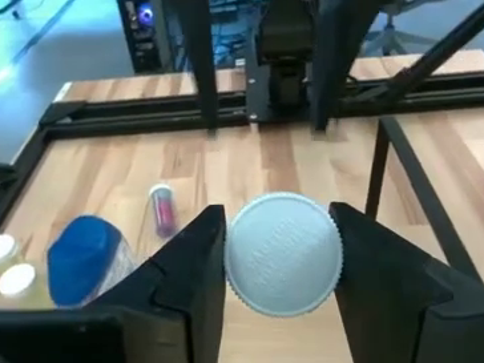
At what distance from the camera does the bottle appear?
0.091m
Tell me if the bottle is wider than 0.04m. Return a boolean.
False
